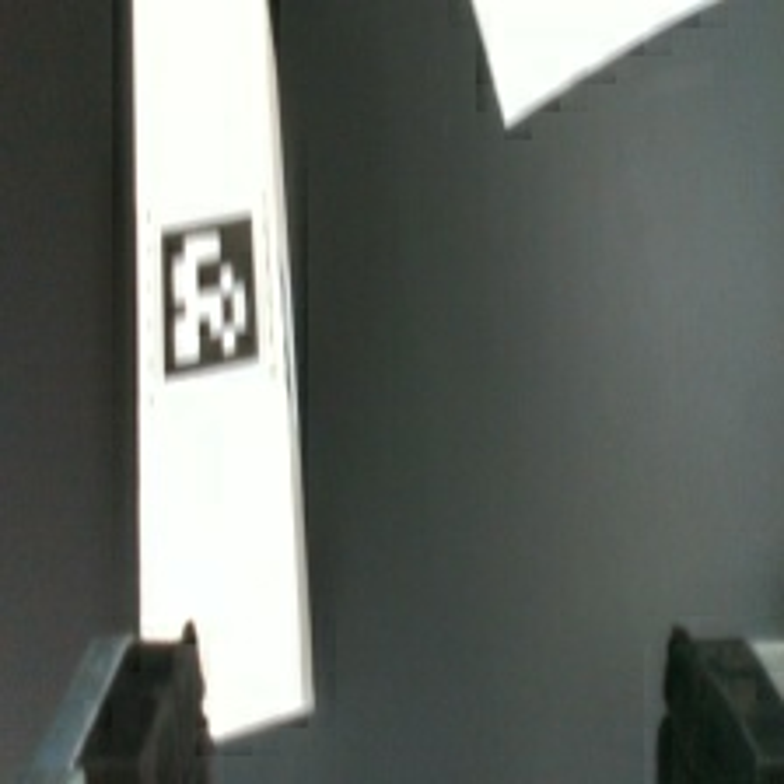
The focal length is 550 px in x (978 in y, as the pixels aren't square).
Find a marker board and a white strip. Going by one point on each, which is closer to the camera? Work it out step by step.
Marker board: pixel (222, 544), depth ≈ 11.4 cm
White strip: pixel (537, 50), depth ≈ 17.6 cm
Compare the depths: 11.4 < 17.6
Closer to the camera: marker board
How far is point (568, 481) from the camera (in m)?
0.153
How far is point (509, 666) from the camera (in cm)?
14.3
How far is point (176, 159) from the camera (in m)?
0.129
